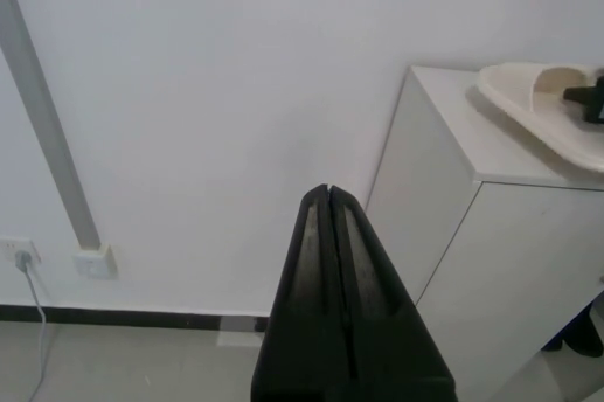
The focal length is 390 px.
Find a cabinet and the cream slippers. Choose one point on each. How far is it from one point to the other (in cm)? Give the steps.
Cabinet: at (452, 210), depth: about 35.1 cm
Cream slippers: at (543, 99), depth: about 36.2 cm
Gap in the image plane: about 13.9 cm
Depth gap = 36.2 - 35.1 = 1.1 cm
Straight-line distance = sqrt(gap in the image plane^2 + depth gap^2) = sqrt(13.9^2 + 1.1^2) = 13.9 cm
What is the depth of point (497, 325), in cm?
46.6
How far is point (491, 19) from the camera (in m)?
0.465
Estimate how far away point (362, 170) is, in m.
0.600
